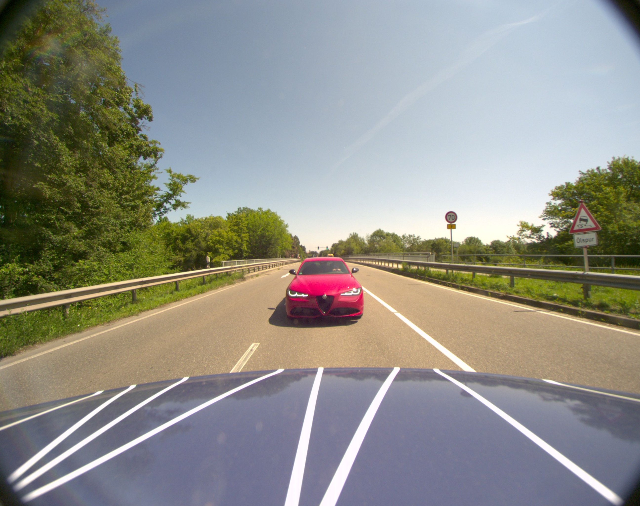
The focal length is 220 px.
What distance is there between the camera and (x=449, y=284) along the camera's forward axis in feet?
33.1

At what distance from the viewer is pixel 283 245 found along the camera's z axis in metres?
57.6

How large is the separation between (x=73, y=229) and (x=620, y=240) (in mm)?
26490

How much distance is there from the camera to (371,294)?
29.3 feet

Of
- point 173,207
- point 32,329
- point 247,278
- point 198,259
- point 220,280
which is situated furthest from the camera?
point 198,259

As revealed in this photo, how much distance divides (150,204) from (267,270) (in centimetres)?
1091

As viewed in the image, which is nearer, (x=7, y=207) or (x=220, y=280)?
(x=7, y=207)

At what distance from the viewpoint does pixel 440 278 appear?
37.7ft

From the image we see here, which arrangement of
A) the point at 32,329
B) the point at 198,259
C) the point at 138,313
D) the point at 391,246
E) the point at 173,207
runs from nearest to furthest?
the point at 32,329 < the point at 138,313 < the point at 173,207 < the point at 198,259 < the point at 391,246

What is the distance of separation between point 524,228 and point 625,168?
744 cm

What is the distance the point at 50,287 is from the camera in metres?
6.73

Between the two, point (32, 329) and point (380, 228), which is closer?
point (32, 329)

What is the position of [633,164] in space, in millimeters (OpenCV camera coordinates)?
(25556, -7476, 18413)

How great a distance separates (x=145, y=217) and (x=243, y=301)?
7015 mm

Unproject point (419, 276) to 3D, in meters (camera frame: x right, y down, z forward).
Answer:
(5.74, 1.20, 13.15)

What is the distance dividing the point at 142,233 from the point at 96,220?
350 centimetres

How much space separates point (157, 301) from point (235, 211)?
69.2 metres

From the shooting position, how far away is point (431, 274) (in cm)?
1274

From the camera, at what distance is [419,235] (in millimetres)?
69233

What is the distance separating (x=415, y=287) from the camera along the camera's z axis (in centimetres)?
1036

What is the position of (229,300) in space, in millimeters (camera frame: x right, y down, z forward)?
(-3581, 1726, 8727)

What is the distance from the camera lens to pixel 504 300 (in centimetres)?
684

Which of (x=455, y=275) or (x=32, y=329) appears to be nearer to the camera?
(x=32, y=329)
